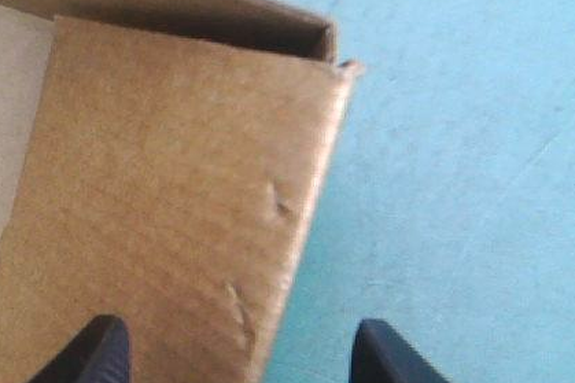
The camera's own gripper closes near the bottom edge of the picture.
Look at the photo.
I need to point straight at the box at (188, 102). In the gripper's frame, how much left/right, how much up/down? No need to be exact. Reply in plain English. The gripper should go 1 centimeter to the left and 4 centimeters up.
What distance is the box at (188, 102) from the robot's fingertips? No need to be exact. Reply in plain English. Roughly 6 centimeters.
